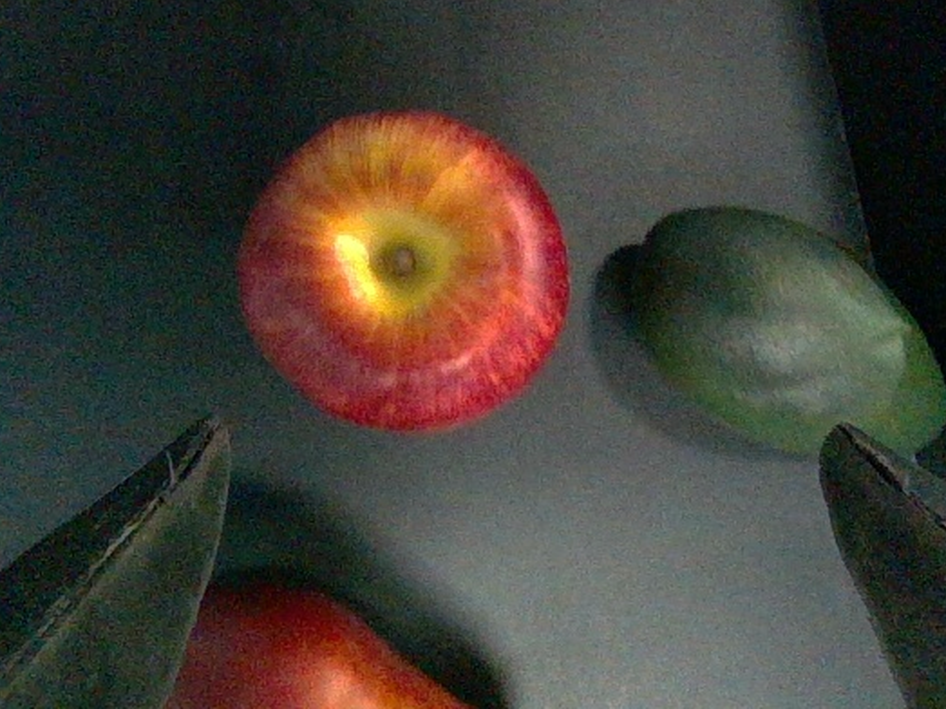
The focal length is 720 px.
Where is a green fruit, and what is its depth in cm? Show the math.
Position in the image: (782, 326)
Endpoints: (654, 227), (917, 450)
Span in the image = sqrt((917 - 654)^2 + (450 - 227)^2) = 345 px
Actual span: about 9.1 cm
Distance = focal length * actual span / span in the image = 720 * 9.1 / 345 = 19.0 cm
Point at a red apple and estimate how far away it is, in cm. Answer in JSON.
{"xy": [404, 268], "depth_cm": 15.7}
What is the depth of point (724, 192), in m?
0.230
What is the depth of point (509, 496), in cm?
21.8
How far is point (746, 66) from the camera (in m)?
0.234
